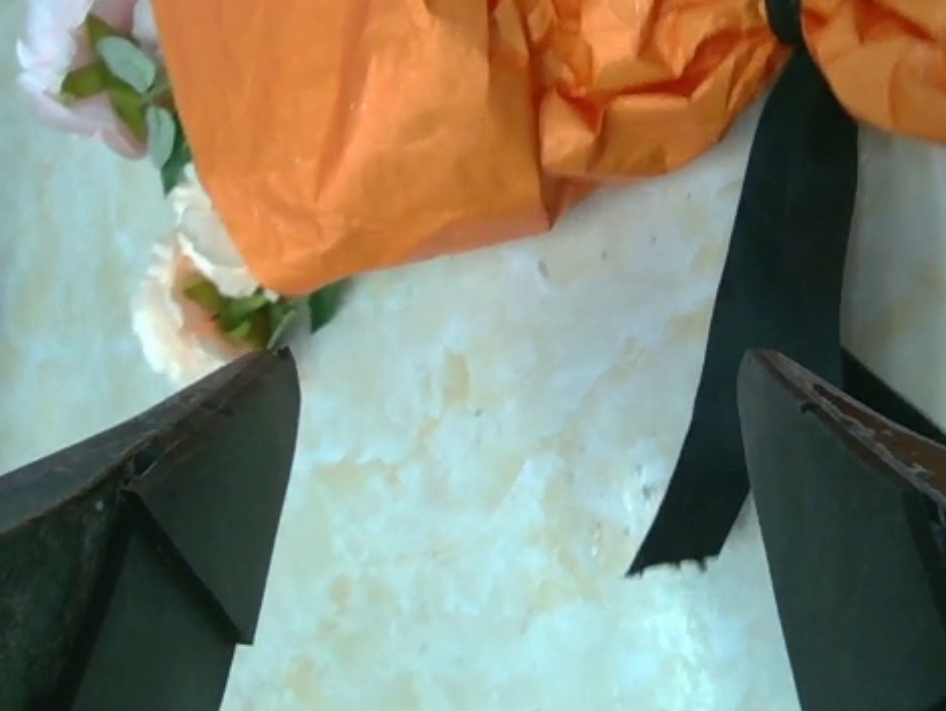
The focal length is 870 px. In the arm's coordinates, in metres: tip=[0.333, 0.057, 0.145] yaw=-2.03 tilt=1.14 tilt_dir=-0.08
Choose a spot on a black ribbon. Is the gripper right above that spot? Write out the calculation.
Black ribbon: pixel (779, 289)
Going straight down, the gripper lands at: (799, 368)
Gap right in the image ≈ 0.003 m
Gap up in the image ≈ 0.021 m
Image right, in the arm's axes = (cos(yaw), sin(yaw)) = (cos(-2.03), sin(-2.03)) = (-0.443, -0.896)
Image up, in the arm's axes = (-sin(yaw), cos(yaw)) = (0.896, -0.443)
Move = gap right * image right + gap up * image up = 0.003 * (-0.443, -0.896) + 0.021 * (0.896, -0.443) = (0.017, -0.012) m
New position = tip + move = (0.333, 0.057) + (0.017, -0.012) = (0.350, 0.045) m
Distance to move = sqrt(0.017^2 + (-0.012)^2) = 0.021 m
Lined up (within 0.02 m)? 0.021 >= 0.02, so no
